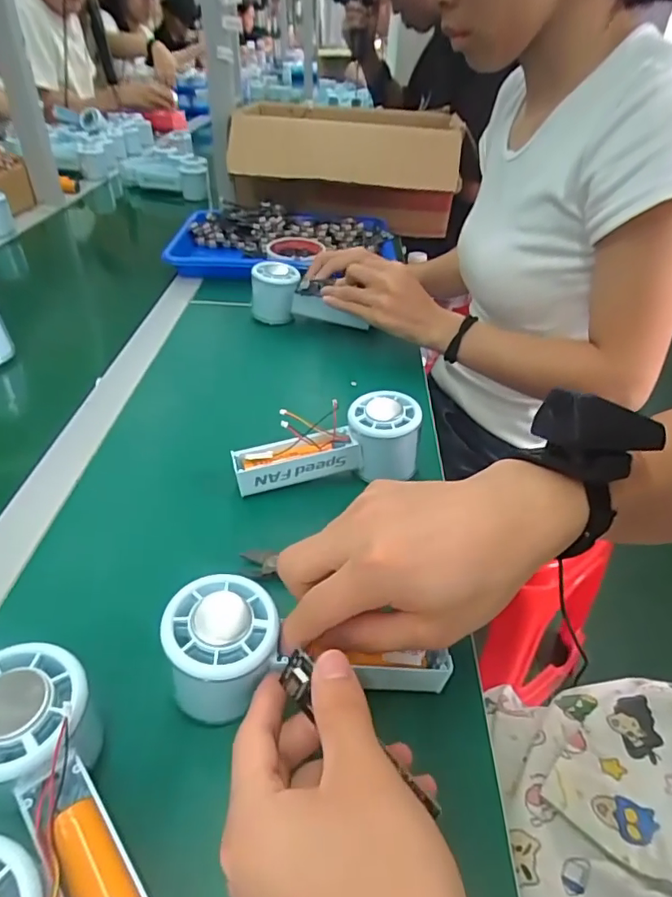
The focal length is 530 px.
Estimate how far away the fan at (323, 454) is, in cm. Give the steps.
Endpoints: (231, 453), (421, 432)
Real span ≈ 15.6 cm
Apparent span = √((421 − 231)² + (453 − 432)²) = 191 px
Depth = focal length × real span / apparent span = 530 × 15.6 / 191 = 43.3 cm
